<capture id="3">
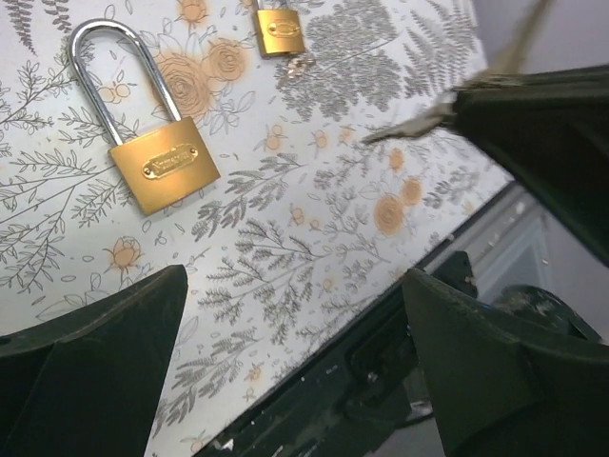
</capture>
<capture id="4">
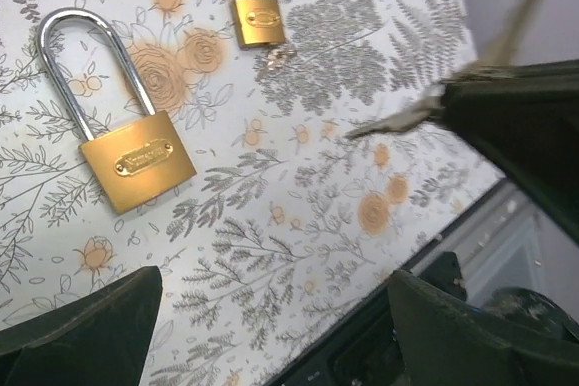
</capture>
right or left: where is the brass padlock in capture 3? left
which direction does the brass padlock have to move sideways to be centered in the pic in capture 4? right
